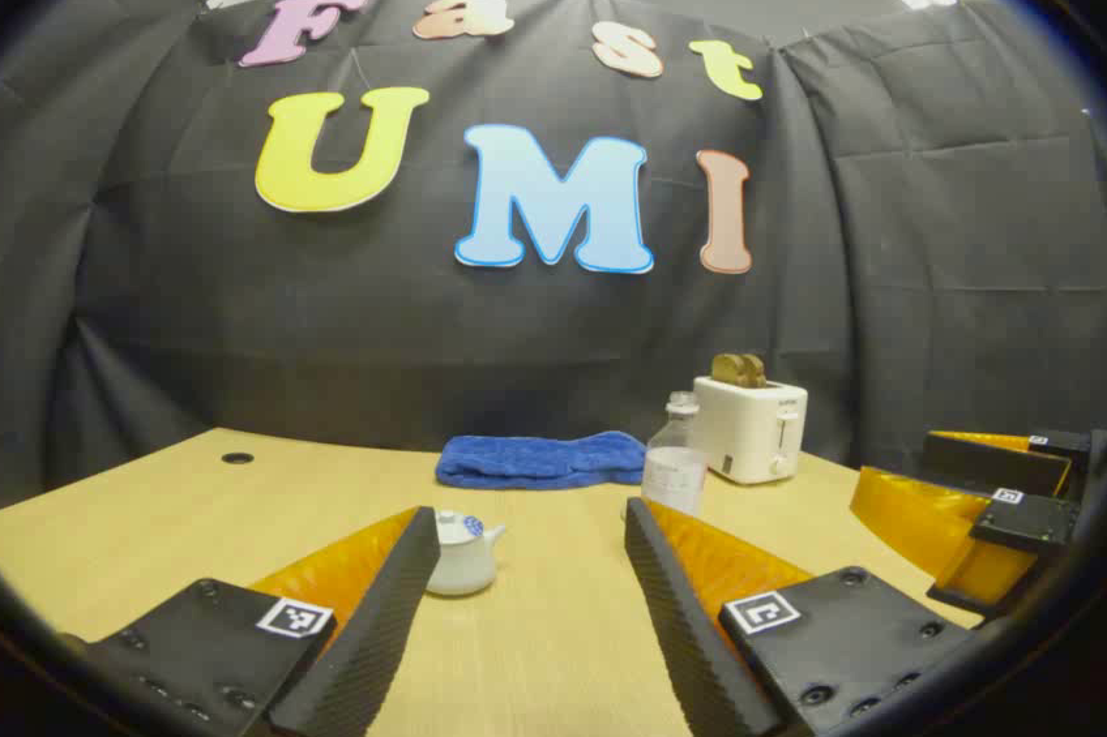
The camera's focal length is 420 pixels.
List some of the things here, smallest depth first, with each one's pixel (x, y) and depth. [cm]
white teapot: [466, 562], 30.1 cm
clear plastic bottle: [674, 472], 36.0 cm
white toaster: [746, 436], 53.8 cm
blue towel: [479, 462], 59.3 cm
yellow letter U: [286, 179], 65.8 cm
blue letter M: [601, 187], 75.2 cm
brown letter I: [725, 251], 78.6 cm

